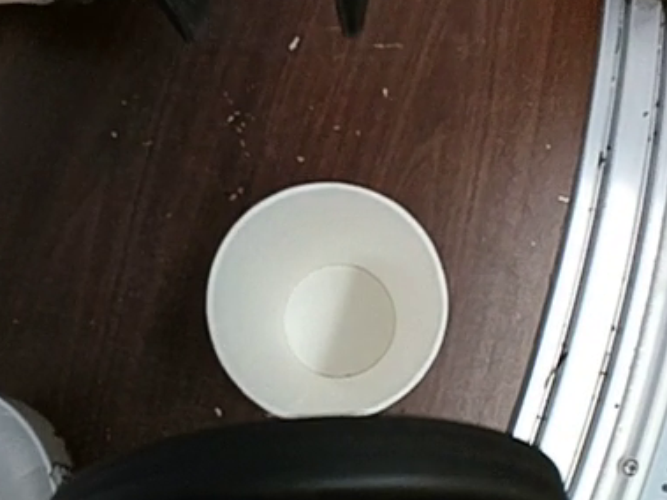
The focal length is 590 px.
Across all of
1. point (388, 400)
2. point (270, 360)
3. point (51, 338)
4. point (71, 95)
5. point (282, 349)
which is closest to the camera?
point (388, 400)

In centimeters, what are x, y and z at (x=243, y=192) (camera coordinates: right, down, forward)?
(-5.1, -3.3, 33.5)

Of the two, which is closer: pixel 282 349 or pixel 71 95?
pixel 282 349

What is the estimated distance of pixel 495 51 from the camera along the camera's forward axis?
34.3 cm

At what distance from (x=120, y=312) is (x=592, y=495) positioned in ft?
0.952

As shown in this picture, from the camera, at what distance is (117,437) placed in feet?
1.031

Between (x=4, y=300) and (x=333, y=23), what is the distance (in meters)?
0.270

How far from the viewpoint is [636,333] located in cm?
30.6

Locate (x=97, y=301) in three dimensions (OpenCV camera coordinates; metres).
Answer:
(-0.139, 0.029, 0.329)

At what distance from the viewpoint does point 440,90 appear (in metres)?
0.340

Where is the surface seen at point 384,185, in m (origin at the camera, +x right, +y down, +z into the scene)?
(0.029, -0.036, 0.331)

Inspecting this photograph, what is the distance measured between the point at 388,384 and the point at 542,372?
5.01 inches

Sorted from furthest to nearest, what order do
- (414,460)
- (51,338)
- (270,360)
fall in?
1. (51,338)
2. (270,360)
3. (414,460)

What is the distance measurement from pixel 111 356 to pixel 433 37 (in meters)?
0.271

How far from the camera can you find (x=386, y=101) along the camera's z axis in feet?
1.117

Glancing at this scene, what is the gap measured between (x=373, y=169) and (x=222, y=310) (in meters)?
0.146

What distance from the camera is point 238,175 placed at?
13.29 inches

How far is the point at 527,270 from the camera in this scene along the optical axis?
12.49 inches

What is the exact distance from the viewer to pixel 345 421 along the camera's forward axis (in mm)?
63

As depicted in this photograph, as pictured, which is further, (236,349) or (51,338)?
(51,338)

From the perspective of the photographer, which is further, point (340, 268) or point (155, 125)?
point (155, 125)

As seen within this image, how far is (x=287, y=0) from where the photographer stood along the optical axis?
35.8cm

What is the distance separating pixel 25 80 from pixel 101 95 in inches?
2.60
